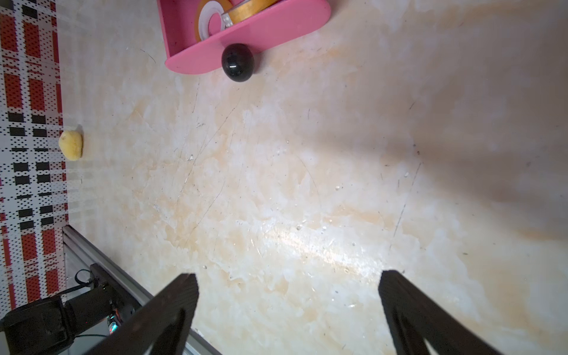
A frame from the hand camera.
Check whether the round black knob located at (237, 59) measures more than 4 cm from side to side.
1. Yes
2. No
2
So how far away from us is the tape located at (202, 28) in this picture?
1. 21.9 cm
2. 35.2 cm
1
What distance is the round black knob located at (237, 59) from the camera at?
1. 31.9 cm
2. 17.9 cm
2
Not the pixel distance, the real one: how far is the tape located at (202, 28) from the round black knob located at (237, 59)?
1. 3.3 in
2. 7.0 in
1
